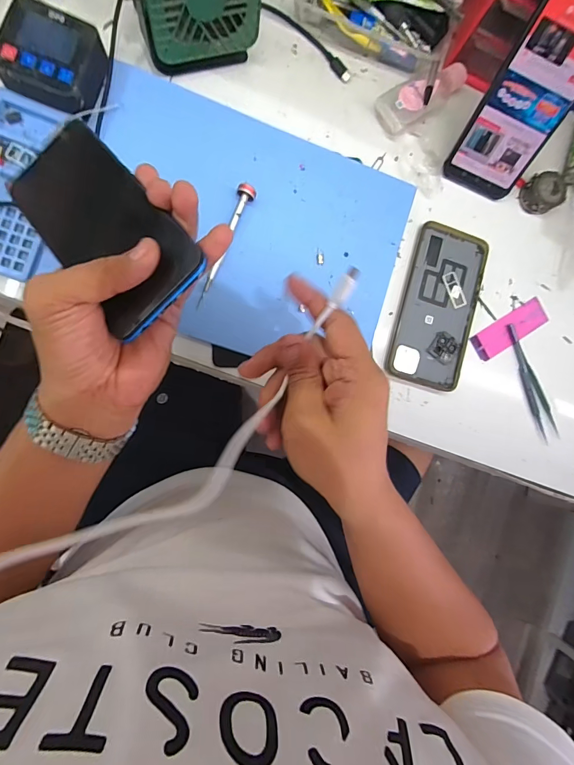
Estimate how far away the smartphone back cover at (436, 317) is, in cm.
39.8
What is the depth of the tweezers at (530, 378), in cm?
41.2
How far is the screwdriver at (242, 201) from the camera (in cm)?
35.3
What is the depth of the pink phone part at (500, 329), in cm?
41.5
